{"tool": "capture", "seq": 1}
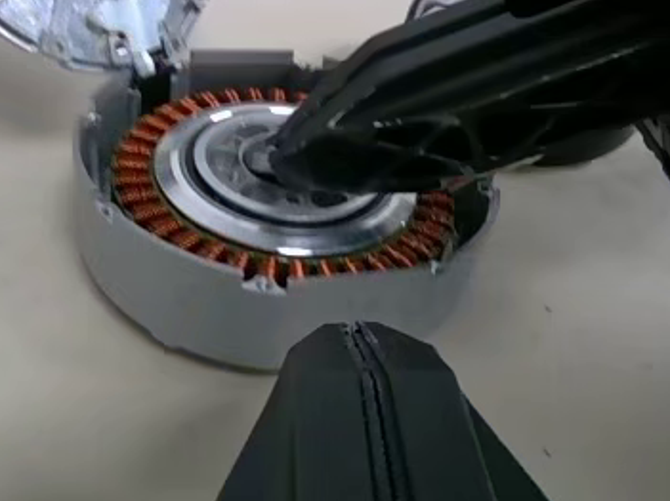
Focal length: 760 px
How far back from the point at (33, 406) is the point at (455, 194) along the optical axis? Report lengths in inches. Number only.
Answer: 1.6
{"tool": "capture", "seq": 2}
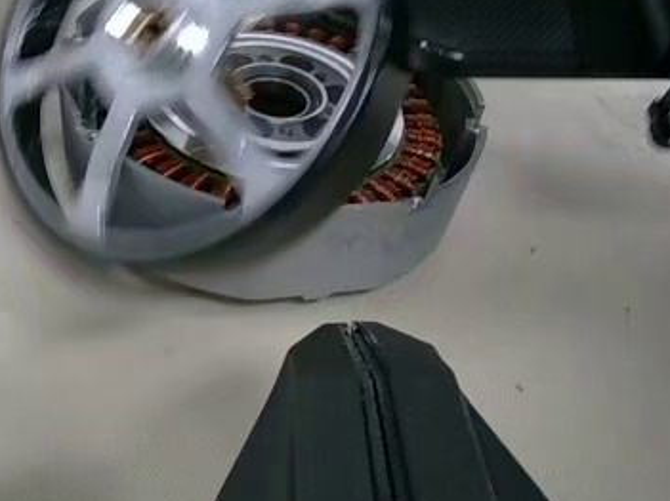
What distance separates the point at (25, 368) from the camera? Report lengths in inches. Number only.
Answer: 5.1
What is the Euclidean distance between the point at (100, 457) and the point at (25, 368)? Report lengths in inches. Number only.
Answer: 0.9
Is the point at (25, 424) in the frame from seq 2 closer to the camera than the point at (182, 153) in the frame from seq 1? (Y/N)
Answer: Y
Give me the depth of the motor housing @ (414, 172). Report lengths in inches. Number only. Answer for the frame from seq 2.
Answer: 6.1
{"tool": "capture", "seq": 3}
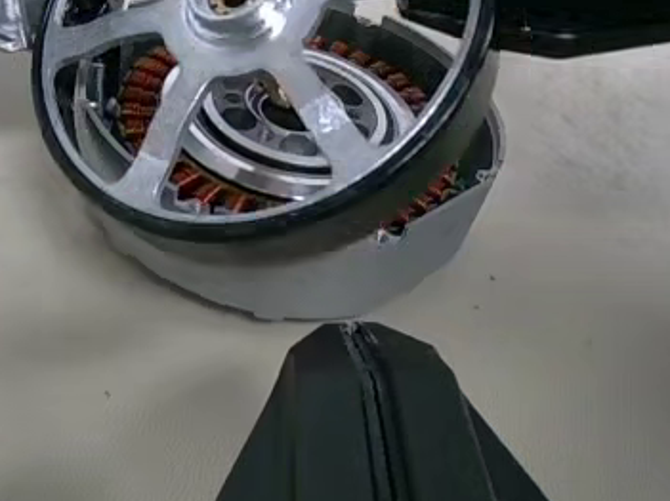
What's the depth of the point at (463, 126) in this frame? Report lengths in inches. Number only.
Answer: 4.7
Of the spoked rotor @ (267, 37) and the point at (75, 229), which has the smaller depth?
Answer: spoked rotor @ (267, 37)
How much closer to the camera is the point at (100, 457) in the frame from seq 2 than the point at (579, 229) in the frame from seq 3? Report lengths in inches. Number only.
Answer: 2.9
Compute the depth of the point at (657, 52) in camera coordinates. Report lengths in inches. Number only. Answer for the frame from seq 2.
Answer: 5.5
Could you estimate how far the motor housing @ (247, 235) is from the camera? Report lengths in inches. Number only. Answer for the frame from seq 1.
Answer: 5.8
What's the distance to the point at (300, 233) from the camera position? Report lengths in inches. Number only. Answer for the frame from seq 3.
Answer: 4.7
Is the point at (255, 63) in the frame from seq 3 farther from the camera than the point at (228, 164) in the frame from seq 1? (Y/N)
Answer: N
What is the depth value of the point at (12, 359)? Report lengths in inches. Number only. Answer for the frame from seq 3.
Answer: 5.1
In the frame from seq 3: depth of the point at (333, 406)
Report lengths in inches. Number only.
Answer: 2.8
